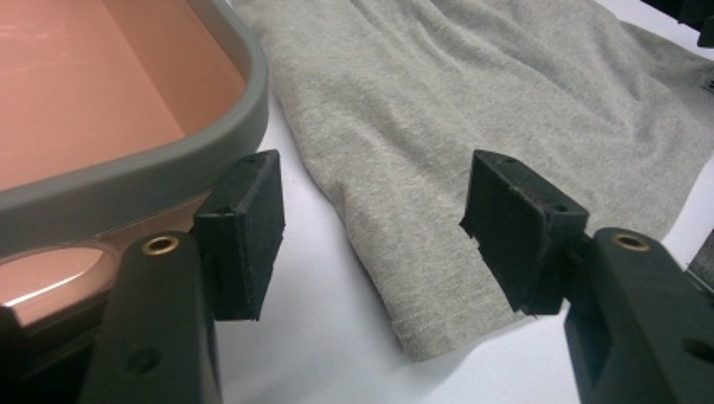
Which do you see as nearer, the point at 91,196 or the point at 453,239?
the point at 91,196

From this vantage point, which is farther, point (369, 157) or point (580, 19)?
point (580, 19)

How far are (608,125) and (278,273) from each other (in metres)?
0.284

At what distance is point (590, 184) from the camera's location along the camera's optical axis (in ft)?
0.790

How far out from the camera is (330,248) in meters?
0.172

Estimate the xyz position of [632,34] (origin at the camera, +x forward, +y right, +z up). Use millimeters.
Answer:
(398, 302, 185)

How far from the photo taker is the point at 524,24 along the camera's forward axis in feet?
1.156

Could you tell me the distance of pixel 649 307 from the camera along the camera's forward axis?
0.189ft

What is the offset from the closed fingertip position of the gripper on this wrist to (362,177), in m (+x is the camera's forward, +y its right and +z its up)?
(0.092, -0.002, 0.009)

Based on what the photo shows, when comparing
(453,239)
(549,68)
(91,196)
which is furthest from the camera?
(549,68)

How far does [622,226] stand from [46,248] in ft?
0.886

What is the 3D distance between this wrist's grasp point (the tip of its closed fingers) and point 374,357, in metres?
0.078

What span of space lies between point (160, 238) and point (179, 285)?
0.017 m

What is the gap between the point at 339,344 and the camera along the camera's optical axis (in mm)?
147

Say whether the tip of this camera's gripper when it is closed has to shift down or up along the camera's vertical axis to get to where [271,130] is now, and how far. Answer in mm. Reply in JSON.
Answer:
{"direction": "up", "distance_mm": 36}

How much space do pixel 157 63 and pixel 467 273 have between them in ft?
0.625

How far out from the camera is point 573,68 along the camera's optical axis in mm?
329

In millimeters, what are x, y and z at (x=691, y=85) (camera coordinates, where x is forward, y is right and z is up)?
(360, 331, 116)

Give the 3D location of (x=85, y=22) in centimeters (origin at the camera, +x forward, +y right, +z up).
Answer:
(21.9, -16.5, 10.9)

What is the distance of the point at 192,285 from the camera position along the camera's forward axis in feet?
0.209

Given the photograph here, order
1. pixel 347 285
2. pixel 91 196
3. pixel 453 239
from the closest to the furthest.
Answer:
pixel 91 196 < pixel 347 285 < pixel 453 239

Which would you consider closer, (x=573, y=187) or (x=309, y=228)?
(x=309, y=228)

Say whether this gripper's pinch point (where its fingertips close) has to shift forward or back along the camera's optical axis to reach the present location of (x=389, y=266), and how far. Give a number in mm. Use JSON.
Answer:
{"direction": "forward", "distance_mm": 62}

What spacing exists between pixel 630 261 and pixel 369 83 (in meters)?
0.193

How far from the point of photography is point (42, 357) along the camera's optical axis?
61 millimetres

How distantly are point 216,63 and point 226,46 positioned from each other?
0.50 inches

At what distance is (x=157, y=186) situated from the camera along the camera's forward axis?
0.247 ft
